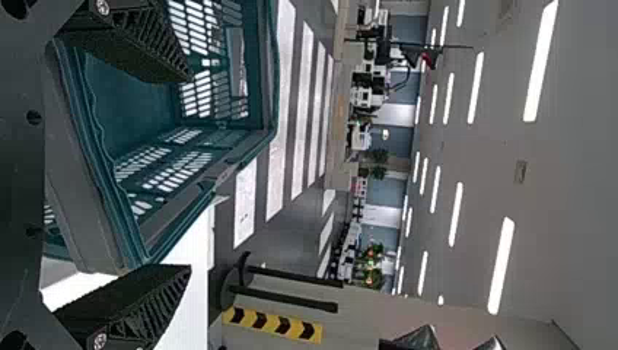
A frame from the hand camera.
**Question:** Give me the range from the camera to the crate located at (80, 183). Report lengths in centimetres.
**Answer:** About 17.8 cm

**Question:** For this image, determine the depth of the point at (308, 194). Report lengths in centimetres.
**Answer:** About 525.3 cm

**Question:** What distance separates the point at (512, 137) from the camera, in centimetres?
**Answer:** About 397.2 cm

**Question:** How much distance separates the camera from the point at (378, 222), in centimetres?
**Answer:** About 1456.0 cm

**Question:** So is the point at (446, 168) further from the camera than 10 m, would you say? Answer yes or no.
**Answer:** No

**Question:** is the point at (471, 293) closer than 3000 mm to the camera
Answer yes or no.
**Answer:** No

